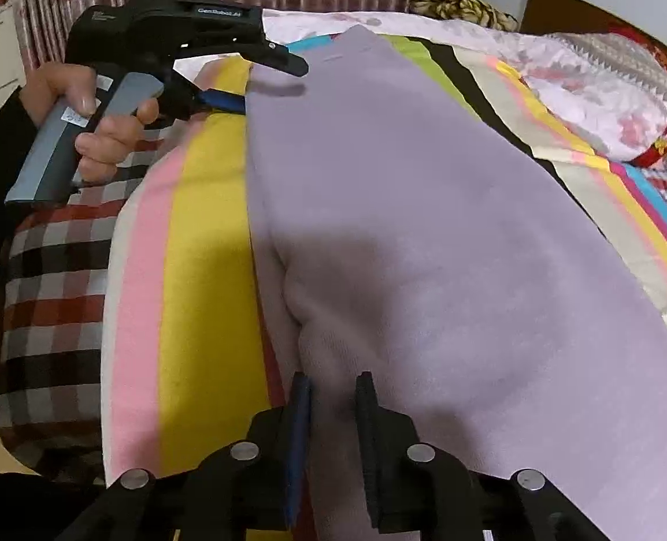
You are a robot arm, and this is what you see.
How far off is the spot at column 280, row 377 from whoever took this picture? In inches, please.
5.3 in

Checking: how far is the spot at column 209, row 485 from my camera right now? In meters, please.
0.063 m

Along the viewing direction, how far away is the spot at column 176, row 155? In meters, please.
0.232 m

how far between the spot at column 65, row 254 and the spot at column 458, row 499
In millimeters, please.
502 mm

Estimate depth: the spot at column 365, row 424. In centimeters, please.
9.3 cm

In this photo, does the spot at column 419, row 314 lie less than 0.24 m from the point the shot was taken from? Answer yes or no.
yes

